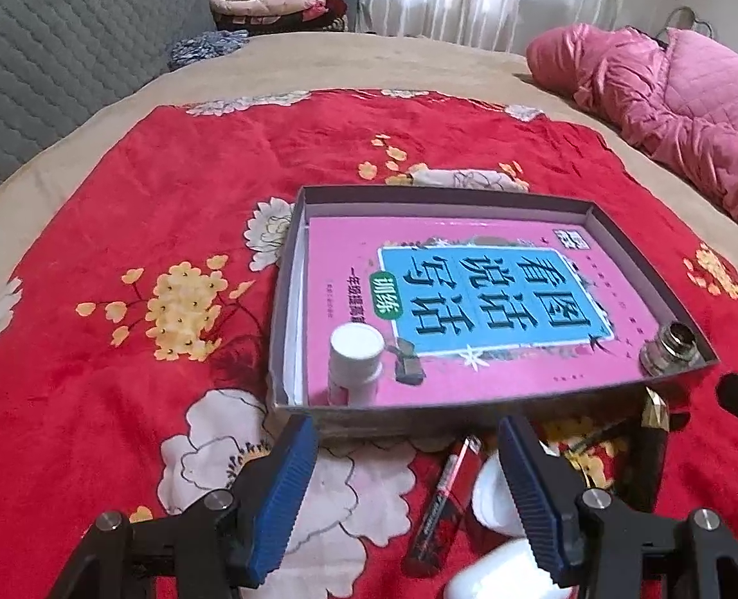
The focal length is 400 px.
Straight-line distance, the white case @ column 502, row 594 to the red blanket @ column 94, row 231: 422 mm.
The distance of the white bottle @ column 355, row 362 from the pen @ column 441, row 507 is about 80 mm.
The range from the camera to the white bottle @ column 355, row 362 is 179 mm.
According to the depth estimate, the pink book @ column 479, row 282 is 294 mm from the camera.
